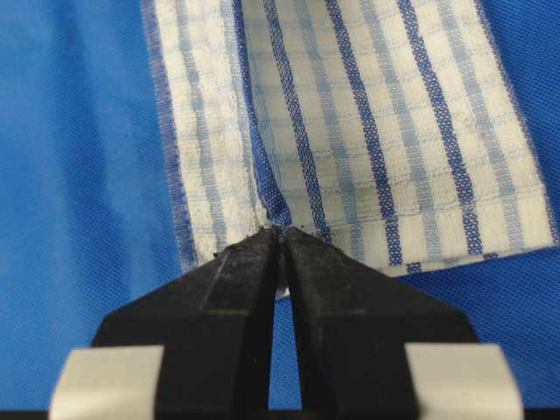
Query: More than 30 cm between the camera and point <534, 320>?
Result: no
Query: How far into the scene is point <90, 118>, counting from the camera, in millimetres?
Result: 227
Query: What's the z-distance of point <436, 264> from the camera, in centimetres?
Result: 19.4
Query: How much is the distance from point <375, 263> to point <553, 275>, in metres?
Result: 0.059
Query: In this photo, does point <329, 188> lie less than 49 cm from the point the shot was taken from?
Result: yes
